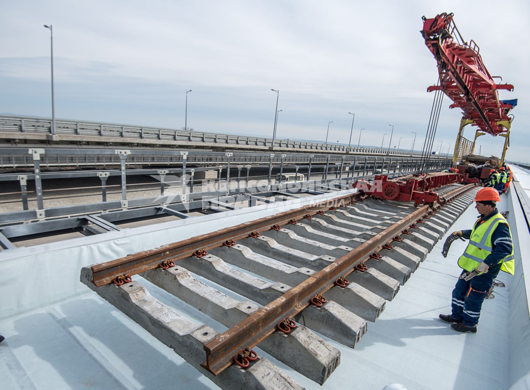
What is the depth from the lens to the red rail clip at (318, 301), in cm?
286.5
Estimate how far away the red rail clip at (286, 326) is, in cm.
245.1
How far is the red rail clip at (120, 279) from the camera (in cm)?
299.0
